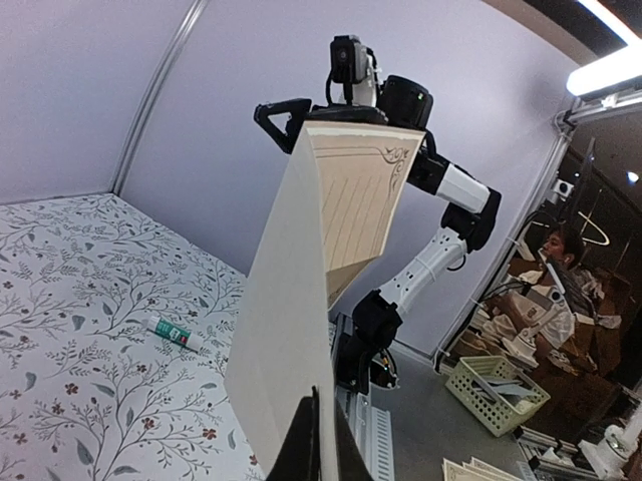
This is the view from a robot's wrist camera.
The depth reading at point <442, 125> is 749 mm.
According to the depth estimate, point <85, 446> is 237 mm from the camera.
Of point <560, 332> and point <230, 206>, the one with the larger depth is point <560, 332>.
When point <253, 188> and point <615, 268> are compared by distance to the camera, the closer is point <253, 188>.
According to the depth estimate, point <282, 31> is 763 mm from the camera.
